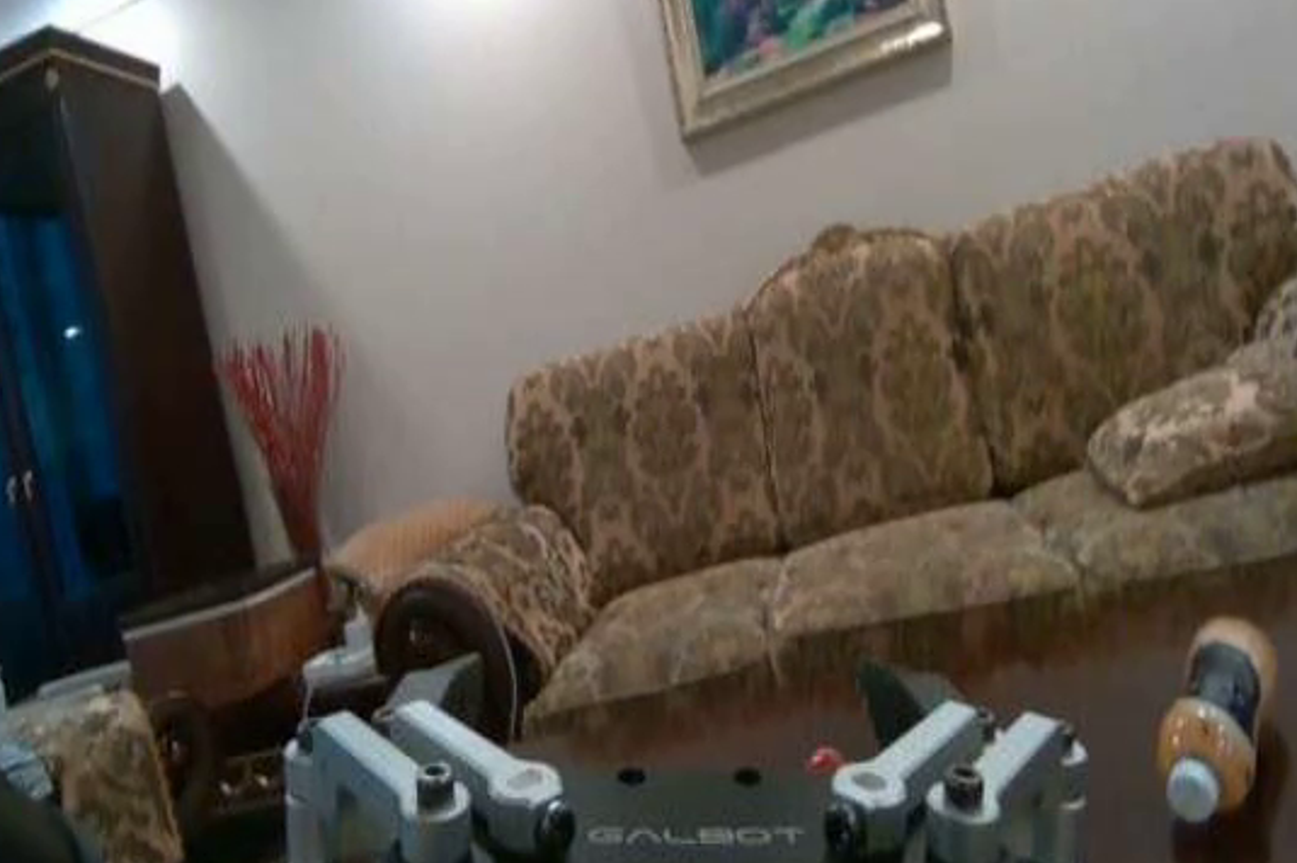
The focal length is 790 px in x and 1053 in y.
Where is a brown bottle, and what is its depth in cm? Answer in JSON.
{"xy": [1210, 721], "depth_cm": 61.7}
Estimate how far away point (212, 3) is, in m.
2.75
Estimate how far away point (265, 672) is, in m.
1.98
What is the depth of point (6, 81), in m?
2.40
